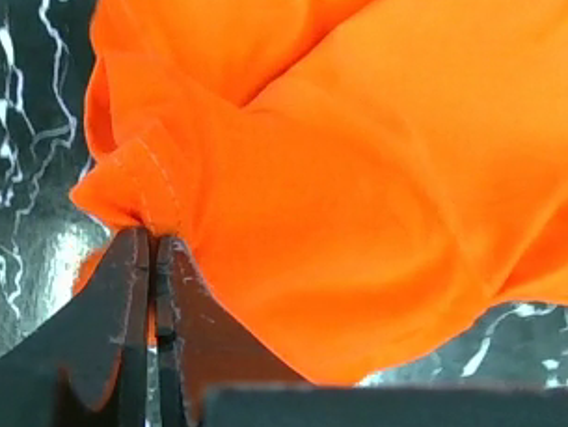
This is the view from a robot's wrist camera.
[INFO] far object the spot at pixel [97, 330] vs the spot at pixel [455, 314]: the spot at pixel [455, 314]
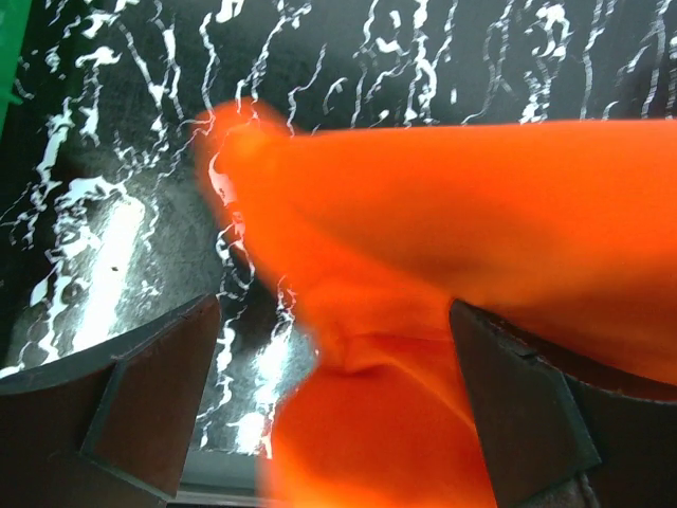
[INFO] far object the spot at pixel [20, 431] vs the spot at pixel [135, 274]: the spot at pixel [135, 274]
